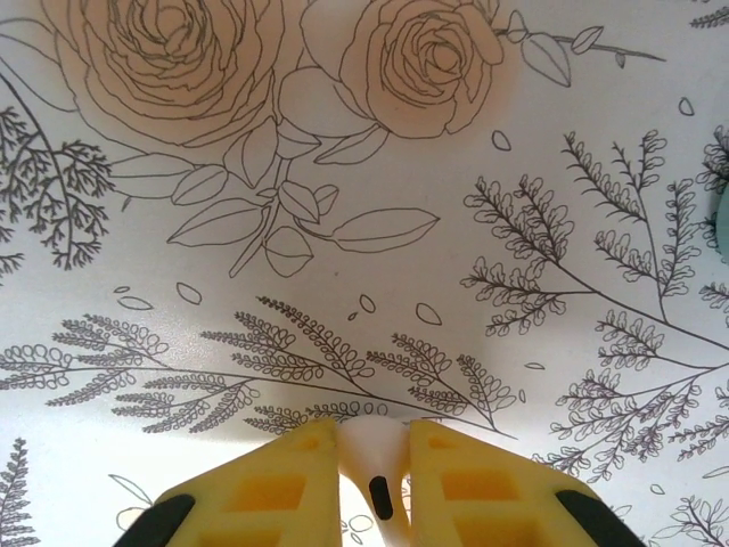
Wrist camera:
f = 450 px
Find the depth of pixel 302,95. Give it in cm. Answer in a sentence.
The depth is 7.6 centimeters.
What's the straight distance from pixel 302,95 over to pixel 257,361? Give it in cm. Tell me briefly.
About 5.2 centimeters apart.
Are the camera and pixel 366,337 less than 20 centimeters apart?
yes
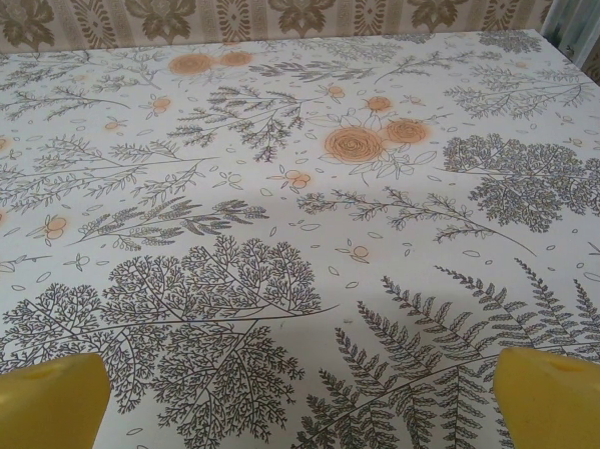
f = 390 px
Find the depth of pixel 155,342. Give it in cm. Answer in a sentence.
The depth is 17.8 centimeters.
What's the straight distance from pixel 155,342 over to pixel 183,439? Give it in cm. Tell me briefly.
About 4.5 centimeters apart.
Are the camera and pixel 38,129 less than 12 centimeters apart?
no
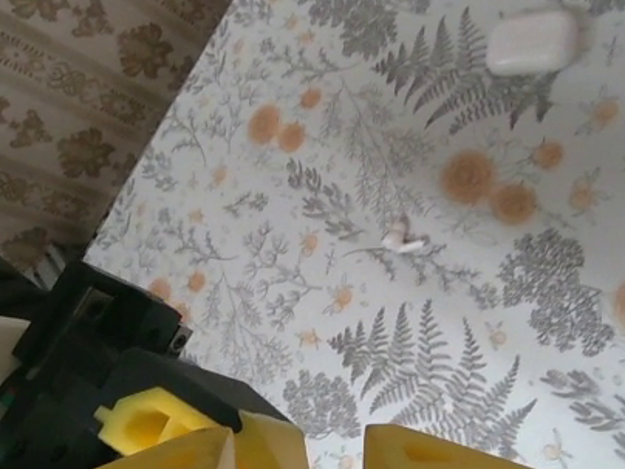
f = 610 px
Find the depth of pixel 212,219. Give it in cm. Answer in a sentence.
The depth is 58.4 centimeters.
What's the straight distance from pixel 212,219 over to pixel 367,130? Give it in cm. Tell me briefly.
About 17.9 centimeters apart.
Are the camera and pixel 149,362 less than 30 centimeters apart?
yes
